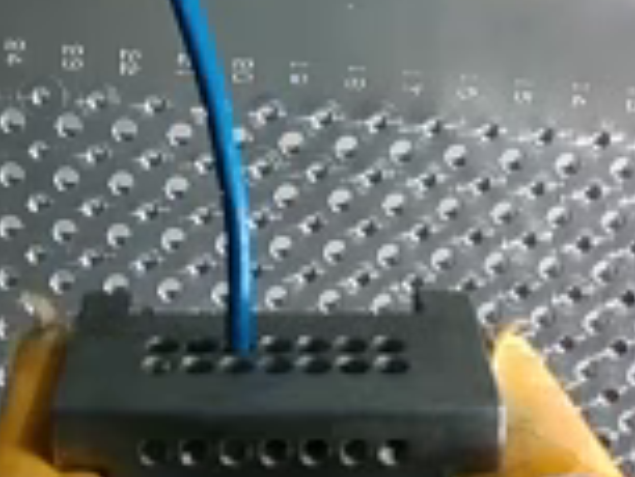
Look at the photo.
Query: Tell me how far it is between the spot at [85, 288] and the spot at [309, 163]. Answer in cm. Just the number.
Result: 9.5
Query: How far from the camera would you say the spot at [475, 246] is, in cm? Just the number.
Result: 46.4
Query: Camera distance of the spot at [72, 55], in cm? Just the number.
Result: 43.2
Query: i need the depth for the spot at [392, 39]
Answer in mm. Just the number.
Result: 436
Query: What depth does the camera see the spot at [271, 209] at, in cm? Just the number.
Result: 45.5
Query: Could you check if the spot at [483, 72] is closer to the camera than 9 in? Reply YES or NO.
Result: NO.
